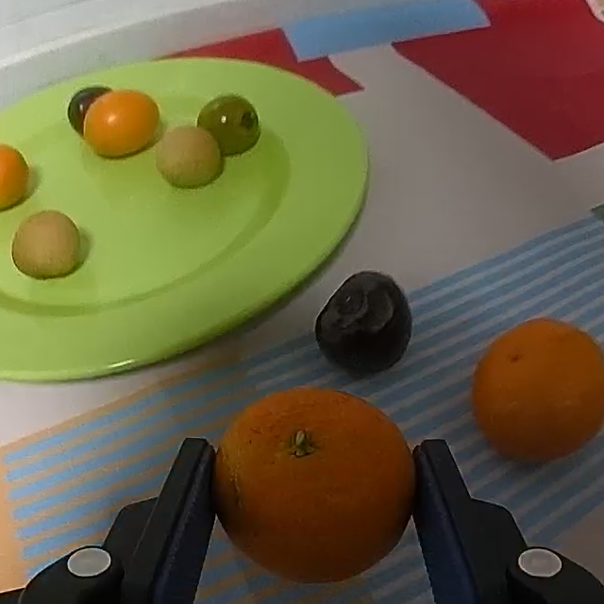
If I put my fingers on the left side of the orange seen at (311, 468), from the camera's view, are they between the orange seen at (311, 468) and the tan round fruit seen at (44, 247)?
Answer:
Yes
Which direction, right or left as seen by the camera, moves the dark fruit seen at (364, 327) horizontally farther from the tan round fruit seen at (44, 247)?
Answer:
Right
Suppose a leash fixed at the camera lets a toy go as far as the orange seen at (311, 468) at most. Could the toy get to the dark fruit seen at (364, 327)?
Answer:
No
